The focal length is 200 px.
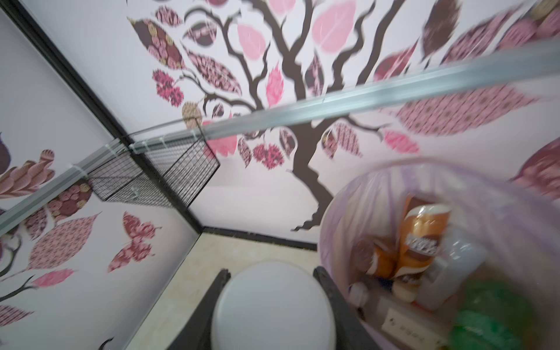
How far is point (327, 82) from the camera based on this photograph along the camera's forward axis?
0.340 metres

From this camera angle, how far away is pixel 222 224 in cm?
82.1

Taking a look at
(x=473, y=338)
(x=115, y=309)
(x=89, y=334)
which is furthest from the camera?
(x=115, y=309)

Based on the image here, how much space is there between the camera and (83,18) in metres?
0.433

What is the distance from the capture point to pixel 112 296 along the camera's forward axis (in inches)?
24.42

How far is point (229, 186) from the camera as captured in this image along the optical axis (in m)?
0.646

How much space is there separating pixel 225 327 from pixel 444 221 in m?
0.343

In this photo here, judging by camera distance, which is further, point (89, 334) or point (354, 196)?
point (89, 334)

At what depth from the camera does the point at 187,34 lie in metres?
0.375

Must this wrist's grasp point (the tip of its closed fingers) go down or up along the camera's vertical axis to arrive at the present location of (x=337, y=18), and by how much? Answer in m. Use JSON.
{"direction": "up", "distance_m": 0.247}

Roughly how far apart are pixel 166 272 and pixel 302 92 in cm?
80.8

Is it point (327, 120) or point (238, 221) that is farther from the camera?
point (238, 221)

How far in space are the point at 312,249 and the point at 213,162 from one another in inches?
15.26

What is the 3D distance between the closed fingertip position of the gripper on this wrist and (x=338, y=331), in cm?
3.9

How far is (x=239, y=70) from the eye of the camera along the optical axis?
0.384 meters

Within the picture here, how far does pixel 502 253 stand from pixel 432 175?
0.405ft

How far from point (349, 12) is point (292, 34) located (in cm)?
8.5

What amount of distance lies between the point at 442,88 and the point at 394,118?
87mm

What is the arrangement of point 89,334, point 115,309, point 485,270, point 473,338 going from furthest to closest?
point 115,309 → point 89,334 → point 485,270 → point 473,338

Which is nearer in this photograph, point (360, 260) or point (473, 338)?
point (473, 338)

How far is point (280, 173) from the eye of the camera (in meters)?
0.530

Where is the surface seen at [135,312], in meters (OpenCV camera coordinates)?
(-0.465, 0.470, 0.672)

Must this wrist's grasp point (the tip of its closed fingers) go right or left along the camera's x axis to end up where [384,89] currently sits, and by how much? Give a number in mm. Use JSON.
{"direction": "right", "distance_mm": 168}

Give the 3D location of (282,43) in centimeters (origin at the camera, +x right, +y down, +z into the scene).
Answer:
(1.8, -19.0, 32.7)

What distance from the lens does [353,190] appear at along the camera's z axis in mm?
335

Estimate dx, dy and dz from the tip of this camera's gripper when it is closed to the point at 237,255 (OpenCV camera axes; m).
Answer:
(-0.119, 0.242, 0.592)

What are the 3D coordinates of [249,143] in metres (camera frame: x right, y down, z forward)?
(-0.057, -0.054, 0.501)
